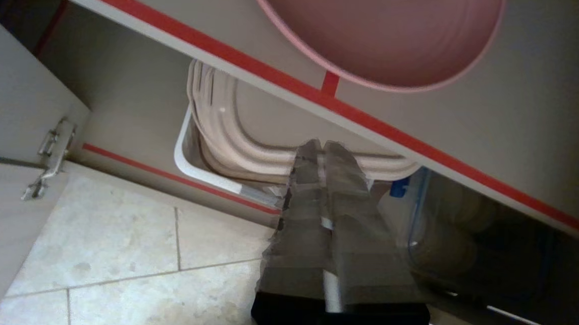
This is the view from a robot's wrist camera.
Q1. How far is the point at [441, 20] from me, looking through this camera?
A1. 0.237 m.

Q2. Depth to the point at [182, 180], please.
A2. 0.576 m.

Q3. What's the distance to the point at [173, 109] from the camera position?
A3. 0.575 m.

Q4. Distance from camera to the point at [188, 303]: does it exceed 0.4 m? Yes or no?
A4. Yes.

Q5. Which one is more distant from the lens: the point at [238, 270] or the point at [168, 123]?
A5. The point at [238, 270].

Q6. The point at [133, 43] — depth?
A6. 0.566 m.

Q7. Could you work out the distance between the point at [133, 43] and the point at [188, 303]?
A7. 0.485 m.

